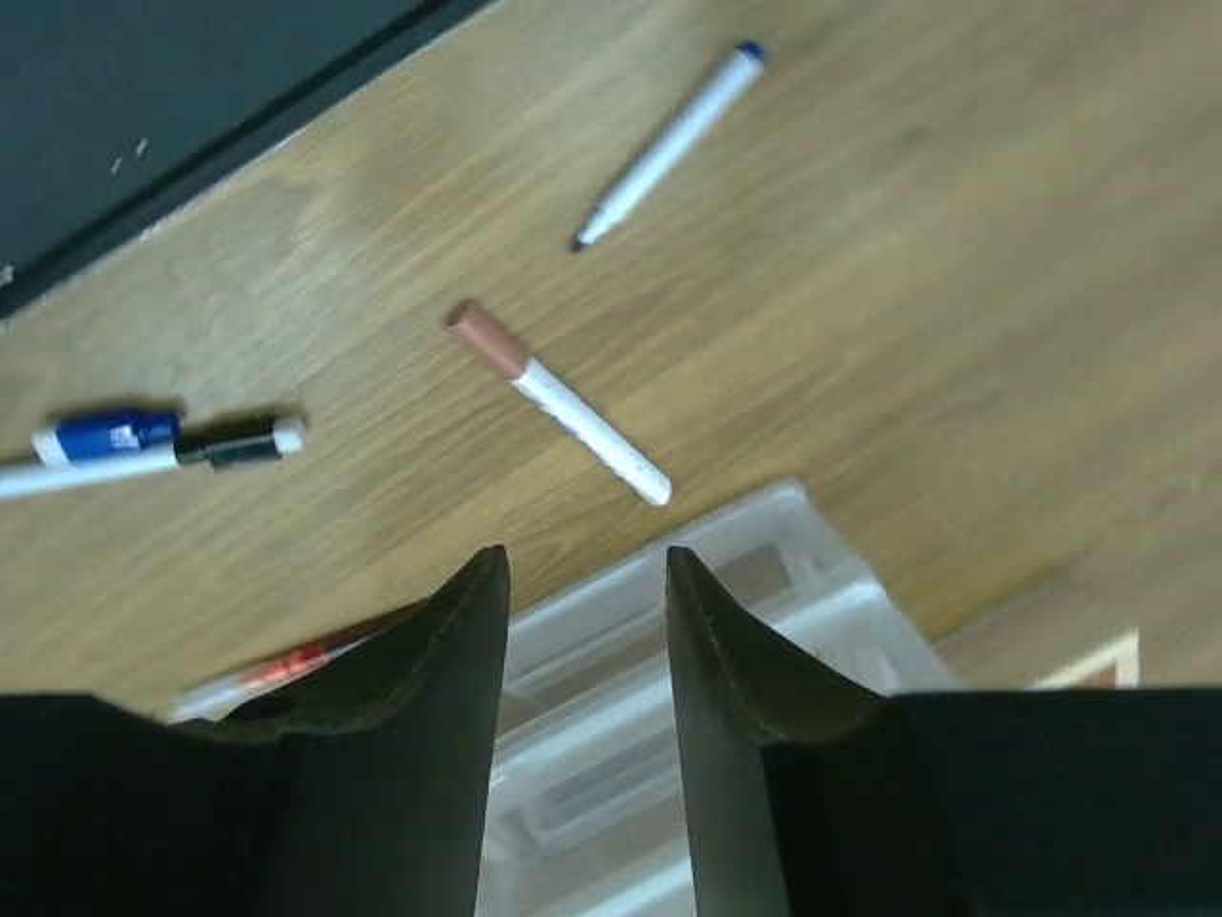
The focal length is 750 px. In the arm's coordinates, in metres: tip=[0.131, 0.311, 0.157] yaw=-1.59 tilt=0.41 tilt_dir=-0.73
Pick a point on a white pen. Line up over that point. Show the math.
White pen: at (739, 71)
Going straight down, the gripper lands at: (487, 316)
Error right in the image ~ 0.089 m
Error up in the image ~ 0.075 m
Image right, in the arm's axes = (cos(yaw), sin(yaw)) = (cos(-1.59), sin(-1.59)) = (-0.019, -1.000)
Image up, in the arm's axes = (-sin(yaw), cos(yaw)) = (1.000, -0.019)
Move = error right * image right + error up * image up = 0.089 * (-0.019, -1.000) + 0.075 * (1.000, -0.019) = (0.073, -0.090) m
New position = tip + move = (0.131, 0.311) + (0.073, -0.090) = (0.204, 0.221) m
Length of the move = sqrt(0.073**2 + (-0.090)**2) = 0.116 m
Lined up before the move (within 0.02 m)? 0.116 >= 0.02, so no
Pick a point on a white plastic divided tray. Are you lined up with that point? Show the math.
White plastic divided tray: at (583, 835)
Going straight down, the gripper lands at: (487, 316)
Error right in the image ~ 0.002 m
Error up in the image ~ -0.141 m
Image right, in the arm's axes = (cos(yaw), sin(yaw)) = (cos(-1.59), sin(-1.59)) = (-0.019, -1.000)
Image up, in the arm's axes = (-sin(yaw), cos(yaw)) = (1.000, -0.019)
Move = error right * image right + error up * image up = 0.002 * (-0.019, -1.000) + (-0.141) * (1.000, -0.019) = (-0.141, 0.001) m
New position = tip + move = (0.131, 0.311) + (-0.141, 0.001) = (-0.010, 0.312) m
Length of the move = sqrt((-0.141)**2 + 0.001**2) = 0.141 m
Lined up (within 0.02 m)? 0.141 >= 0.02, so no
